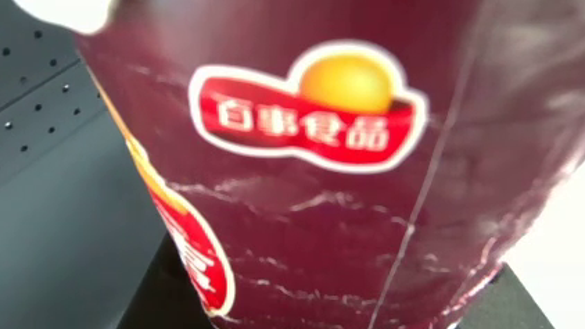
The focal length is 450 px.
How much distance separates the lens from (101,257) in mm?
299

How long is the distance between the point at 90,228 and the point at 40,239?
3.3 centimetres

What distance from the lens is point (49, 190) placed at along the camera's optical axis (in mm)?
330

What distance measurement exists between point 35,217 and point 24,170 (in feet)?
0.154

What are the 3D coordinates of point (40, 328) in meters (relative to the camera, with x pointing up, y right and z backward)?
(-0.098, -0.151, -0.266)

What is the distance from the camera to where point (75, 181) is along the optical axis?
13.27 inches

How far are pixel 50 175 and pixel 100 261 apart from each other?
3.57 inches

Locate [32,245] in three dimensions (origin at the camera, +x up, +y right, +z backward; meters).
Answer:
(-0.055, -0.176, -0.302)

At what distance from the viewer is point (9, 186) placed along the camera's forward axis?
0.331 m

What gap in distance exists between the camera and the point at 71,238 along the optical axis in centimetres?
30.7

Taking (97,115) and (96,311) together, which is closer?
(96,311)

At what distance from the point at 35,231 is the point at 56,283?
0.155 ft

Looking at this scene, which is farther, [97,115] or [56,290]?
[97,115]

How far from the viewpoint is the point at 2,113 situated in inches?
12.12

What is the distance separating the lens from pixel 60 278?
0.287 metres

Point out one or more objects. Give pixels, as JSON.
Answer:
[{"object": "can", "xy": [388, 146]}]

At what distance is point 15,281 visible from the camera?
285 mm
